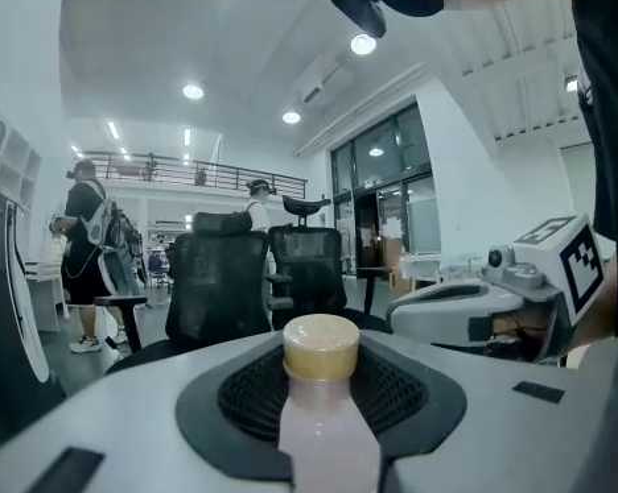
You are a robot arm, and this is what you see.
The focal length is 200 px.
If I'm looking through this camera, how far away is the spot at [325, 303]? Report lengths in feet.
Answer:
Roughly 4 feet.
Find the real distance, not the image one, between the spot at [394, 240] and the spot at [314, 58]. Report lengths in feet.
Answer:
Roughly 17 feet.
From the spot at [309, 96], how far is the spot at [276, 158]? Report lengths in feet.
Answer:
Roughly 10 feet.
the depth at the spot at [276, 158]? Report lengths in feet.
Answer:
Roughly 23 feet.
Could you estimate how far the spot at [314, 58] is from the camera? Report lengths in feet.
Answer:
Roughly 13 feet.
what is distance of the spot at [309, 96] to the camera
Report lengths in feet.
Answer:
Roughly 14 feet.
